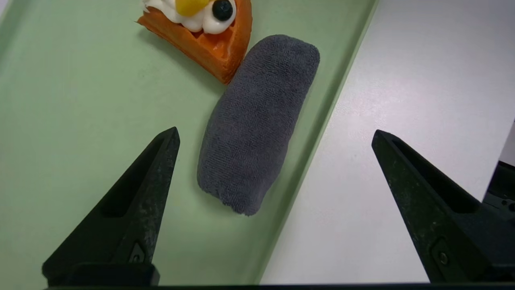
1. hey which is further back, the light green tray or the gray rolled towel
Farther: the light green tray
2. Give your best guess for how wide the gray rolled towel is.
Around 2.1 inches, I'd say.
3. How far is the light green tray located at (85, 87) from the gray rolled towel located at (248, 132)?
About 6.0 inches.
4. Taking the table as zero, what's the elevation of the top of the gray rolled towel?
It reaches 2.1 inches.
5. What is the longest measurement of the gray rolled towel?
Around 4.5 inches, longest side.
